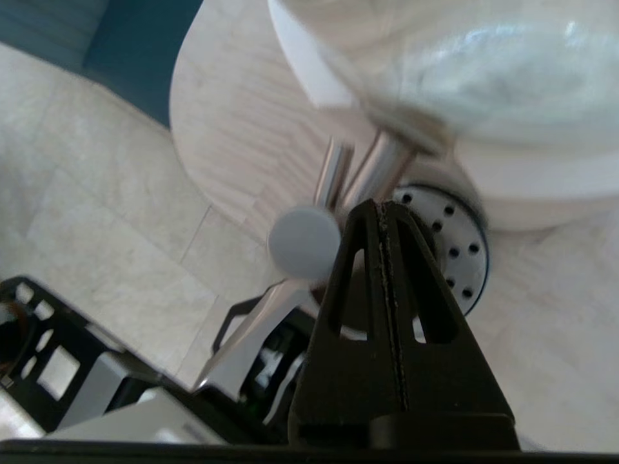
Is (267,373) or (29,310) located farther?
(267,373)

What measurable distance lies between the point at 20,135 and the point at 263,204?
6.217ft

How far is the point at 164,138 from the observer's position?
4.887 feet

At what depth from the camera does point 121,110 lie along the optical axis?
158.7 cm

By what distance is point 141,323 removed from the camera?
1.517 metres

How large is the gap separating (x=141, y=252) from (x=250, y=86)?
121.6cm

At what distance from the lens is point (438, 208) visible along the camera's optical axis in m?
0.315

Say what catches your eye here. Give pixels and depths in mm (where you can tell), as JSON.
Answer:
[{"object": "tap", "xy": [371, 170]}, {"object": "drip tray", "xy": [460, 238], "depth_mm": 304}]

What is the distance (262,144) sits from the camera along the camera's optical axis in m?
0.447

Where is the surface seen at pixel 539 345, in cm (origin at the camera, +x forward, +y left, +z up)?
(32.8, -19.0, -9.4)

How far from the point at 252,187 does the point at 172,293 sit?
1115 mm

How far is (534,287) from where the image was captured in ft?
1.089

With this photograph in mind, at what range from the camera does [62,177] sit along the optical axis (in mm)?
1729

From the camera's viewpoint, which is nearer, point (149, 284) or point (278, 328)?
point (278, 328)

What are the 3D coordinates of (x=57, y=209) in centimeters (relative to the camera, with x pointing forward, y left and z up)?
(173.7, 101.3, 9.0)

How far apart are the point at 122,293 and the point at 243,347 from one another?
745 mm

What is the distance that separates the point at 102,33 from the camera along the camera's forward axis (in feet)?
3.417

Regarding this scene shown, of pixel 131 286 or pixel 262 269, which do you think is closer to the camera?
pixel 262 269
